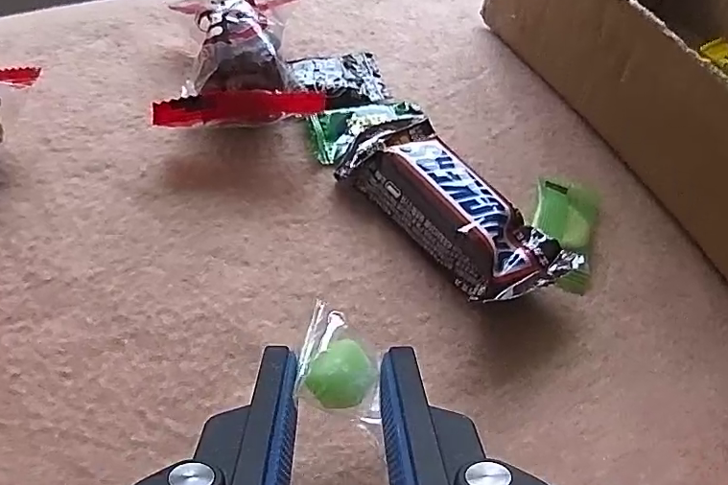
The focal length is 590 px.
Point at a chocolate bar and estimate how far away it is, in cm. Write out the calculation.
Position in the image: (400, 166)
Opposite edges: (425, 250), (486, 182)
Apparent size = sqrt((486 - 425)^2 + (250 - 182)^2) = 91 px
True size ≈ 2.8 cm
Distance = focal length * true size / apparent size = 590 * 2.8 / 91 = 18.2 cm
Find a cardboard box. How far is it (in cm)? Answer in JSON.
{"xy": [598, 1], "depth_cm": 20.0}
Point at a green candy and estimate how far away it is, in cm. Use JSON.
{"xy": [341, 373], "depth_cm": 11.4}
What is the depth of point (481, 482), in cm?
7.7
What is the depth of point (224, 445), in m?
0.089
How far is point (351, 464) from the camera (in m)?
0.133
